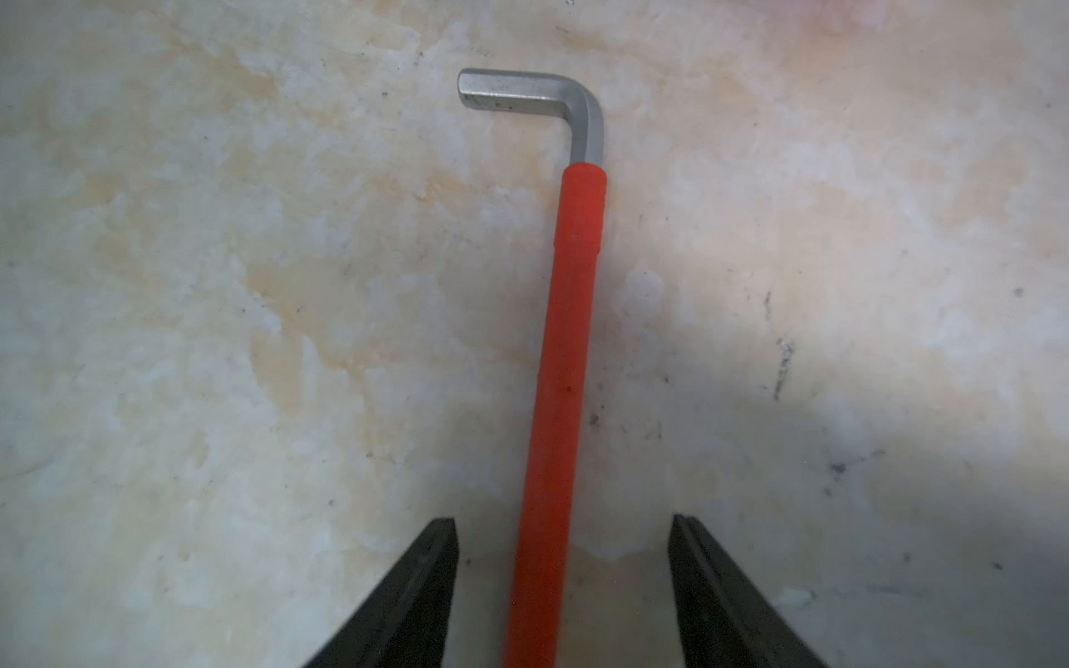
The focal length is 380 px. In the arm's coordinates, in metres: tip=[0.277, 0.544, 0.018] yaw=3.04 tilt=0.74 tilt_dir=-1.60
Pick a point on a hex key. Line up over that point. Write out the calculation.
Hex key: pixel (569, 347)
Spot straight below the gripper: (547, 541)
Error right in the image: about 0.006 m
Error up in the image: about 0.045 m
Image right, in the arm's axes = (cos(yaw), sin(yaw)) = (cos(3.04), sin(3.04)) = (-0.995, 0.101)
Image up, in the arm's axes = (-sin(yaw), cos(yaw)) = (-0.101, -0.995)
Move = error right * image right + error up * image up = 0.006 * (-0.995, 0.101) + 0.045 * (-0.101, -0.995) = (-0.011, -0.044) m
Goal = tip + move = (0.277, 0.544) + (-0.011, -0.044) = (0.266, 0.500) m
Distance to move = sqrt((-0.011)^2 + (-0.044)^2) = 0.045 m
Already lined up (within 0.02 m)? 0.045 >= 0.02, so no
